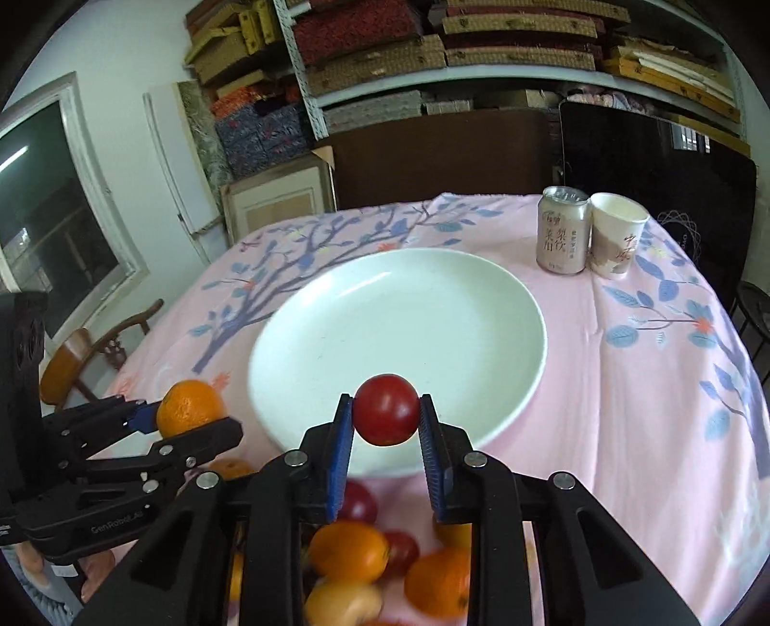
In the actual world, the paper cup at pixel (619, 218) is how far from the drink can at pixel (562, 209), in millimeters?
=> I'd say 64 mm.
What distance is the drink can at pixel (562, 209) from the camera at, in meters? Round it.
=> Looks like 0.25 m.
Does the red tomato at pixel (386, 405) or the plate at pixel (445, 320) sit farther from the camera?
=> The plate, I'd say.
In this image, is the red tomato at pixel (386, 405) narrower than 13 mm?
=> no
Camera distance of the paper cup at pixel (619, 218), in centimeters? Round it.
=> Depth: 22 cm.
